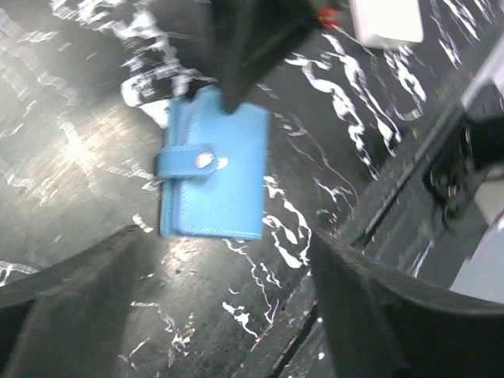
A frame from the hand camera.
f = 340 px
Query: Is the closest approach of the TCP's axis to the blue card holder at (211,159) within 2 cm?
Result: Nope
Query: In the direction the gripper is pointing, how far off is the blue card holder at (211,159)? Tell me briefly.
Result: 7.9 cm or so.
